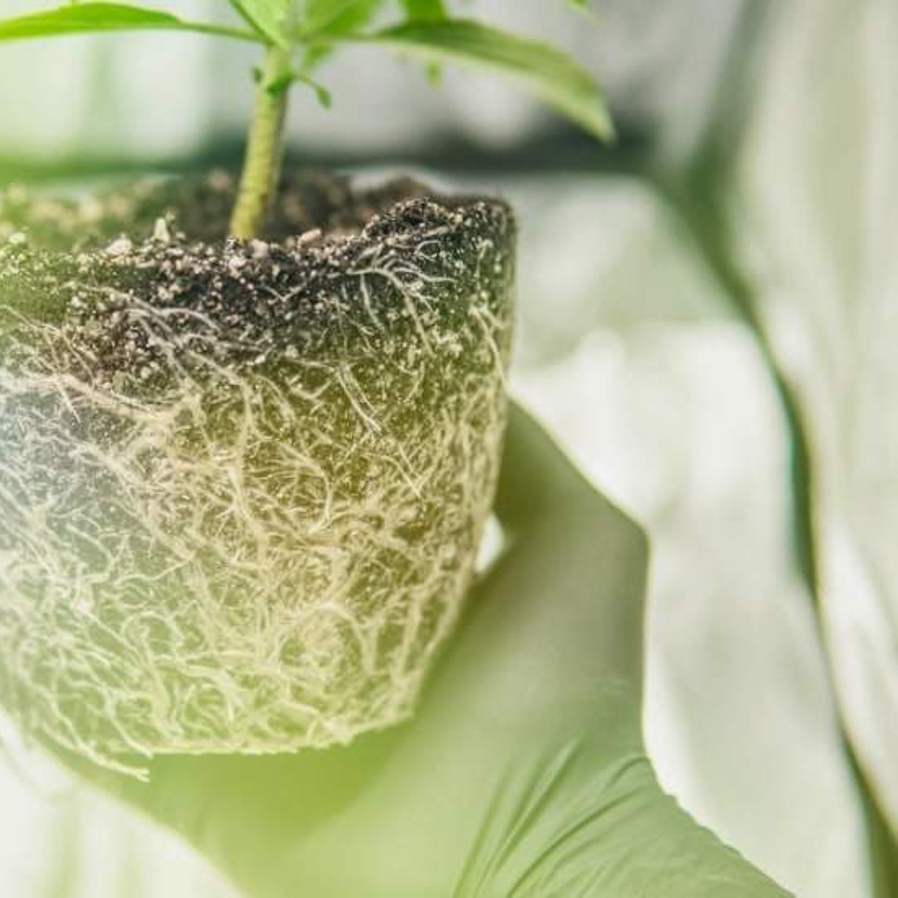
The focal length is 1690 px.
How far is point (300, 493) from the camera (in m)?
0.269
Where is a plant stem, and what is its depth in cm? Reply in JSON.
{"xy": [263, 147], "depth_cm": 29.6}
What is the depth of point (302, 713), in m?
0.291
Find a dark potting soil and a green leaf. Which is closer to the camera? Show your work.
Dark potting soil: at (207, 264), depth ≈ 26.2 cm
Green leaf: at (507, 59), depth ≈ 29.2 cm
Compare the depths: 26.2 < 29.2
Closer to the camera: dark potting soil
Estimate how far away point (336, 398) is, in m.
0.264
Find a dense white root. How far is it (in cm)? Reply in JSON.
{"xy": [219, 483], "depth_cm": 26.6}
